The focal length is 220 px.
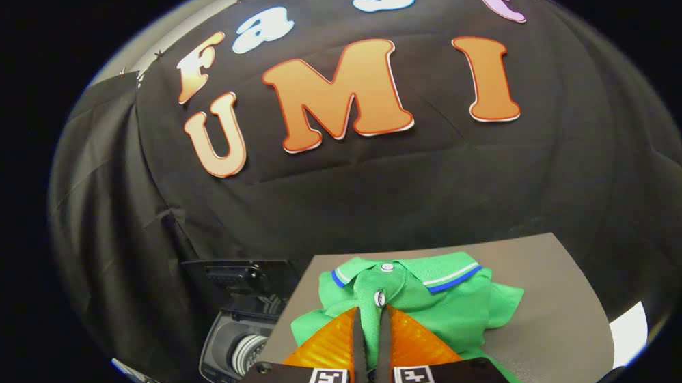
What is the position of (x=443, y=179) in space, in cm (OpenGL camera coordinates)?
(29.6, 4.5, -59.6)

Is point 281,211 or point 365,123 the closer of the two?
point 365,123

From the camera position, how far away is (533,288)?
6.03 inches

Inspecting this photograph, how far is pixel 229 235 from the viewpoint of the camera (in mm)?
920

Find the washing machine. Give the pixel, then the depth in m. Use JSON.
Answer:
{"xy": [236, 347], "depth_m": 0.458}

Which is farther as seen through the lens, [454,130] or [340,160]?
[340,160]

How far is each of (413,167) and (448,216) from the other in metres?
0.22

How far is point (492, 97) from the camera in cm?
45.4

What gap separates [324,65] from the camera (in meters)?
0.53

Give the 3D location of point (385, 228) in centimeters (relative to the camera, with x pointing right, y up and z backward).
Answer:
(14.5, -13.9, -70.9)

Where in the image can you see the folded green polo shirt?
(454, 306)

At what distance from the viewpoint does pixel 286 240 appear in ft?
2.75

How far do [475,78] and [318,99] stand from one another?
449mm

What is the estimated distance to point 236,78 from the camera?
23.06 inches

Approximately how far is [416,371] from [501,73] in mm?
735

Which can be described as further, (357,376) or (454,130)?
(454,130)

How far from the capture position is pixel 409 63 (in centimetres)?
47.8

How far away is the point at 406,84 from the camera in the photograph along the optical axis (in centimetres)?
50.7

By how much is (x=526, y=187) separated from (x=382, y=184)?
48.2cm
